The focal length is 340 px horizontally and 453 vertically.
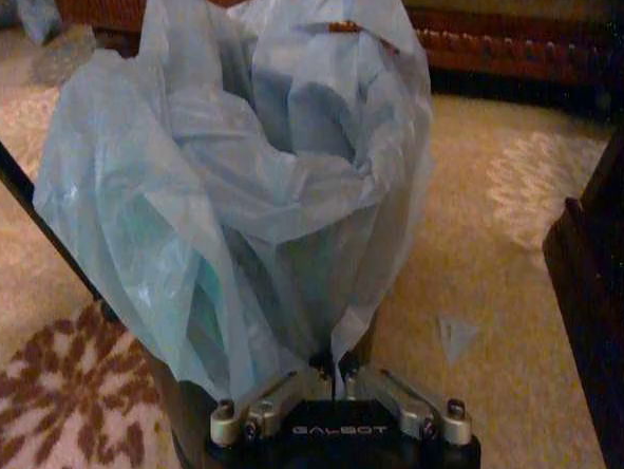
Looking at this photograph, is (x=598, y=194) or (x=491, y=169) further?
(x=491, y=169)

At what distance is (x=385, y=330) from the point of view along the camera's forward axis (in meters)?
0.452

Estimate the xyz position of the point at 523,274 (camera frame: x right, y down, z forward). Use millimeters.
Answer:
(316, 45, 510)

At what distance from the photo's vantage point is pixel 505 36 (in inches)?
28.08

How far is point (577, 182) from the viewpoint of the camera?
65.2 centimetres

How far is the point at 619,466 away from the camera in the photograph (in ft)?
1.101

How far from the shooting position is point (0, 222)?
56.9 centimetres

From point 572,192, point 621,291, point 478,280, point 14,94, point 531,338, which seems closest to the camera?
point 621,291

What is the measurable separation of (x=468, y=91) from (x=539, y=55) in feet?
0.586

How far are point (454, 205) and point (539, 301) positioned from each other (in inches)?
7.12

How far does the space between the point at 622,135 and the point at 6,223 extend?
2.976ft

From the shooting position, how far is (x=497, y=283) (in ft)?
1.637

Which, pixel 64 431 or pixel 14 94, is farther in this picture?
pixel 14 94

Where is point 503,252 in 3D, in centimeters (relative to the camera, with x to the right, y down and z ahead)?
(30.0, 2.2, 53.7)

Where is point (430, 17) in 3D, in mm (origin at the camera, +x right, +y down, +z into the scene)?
(248, -341, 728)

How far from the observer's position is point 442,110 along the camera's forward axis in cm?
81.8

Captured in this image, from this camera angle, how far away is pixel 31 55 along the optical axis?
993mm

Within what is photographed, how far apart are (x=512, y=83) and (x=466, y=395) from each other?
0.754 meters

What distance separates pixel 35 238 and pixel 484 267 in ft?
2.324

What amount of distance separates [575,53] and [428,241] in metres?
0.471

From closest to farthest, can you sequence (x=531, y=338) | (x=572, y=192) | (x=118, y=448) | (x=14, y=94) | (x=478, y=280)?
(x=118, y=448), (x=531, y=338), (x=478, y=280), (x=572, y=192), (x=14, y=94)

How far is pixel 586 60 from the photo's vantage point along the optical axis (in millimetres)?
701

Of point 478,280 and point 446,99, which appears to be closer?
point 478,280
